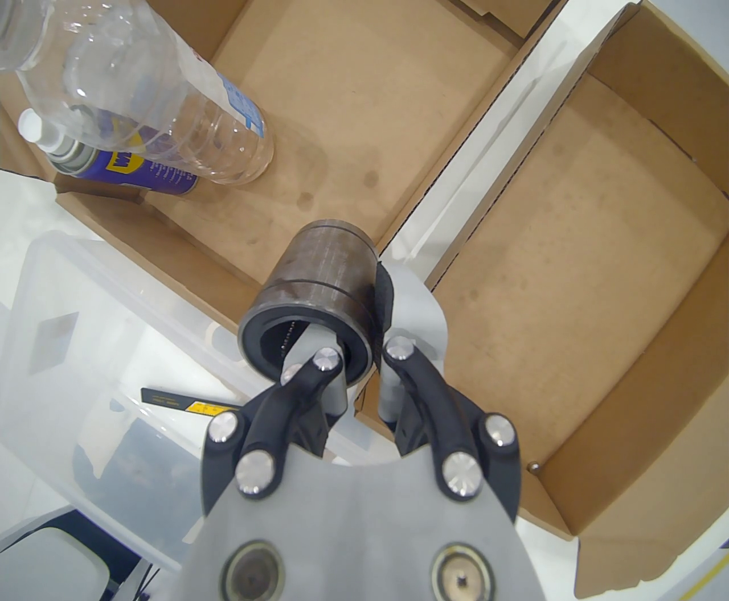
Does the box near (342,112) lie beyond 40cm of the camera? Reply YES or NO.
NO
Is the surface at (140,447) farther from the camera than the surface at (478,161), or is it the other way around?
the surface at (140,447)
Looking at this photo, what's the depth of the metal sleeve near (320,268)?
10.7cm
